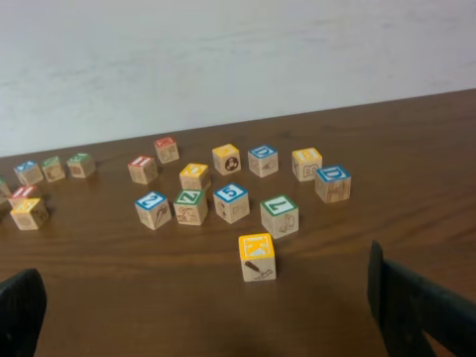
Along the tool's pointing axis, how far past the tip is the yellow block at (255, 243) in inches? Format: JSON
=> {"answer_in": 6.9}
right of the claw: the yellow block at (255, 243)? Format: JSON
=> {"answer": true}
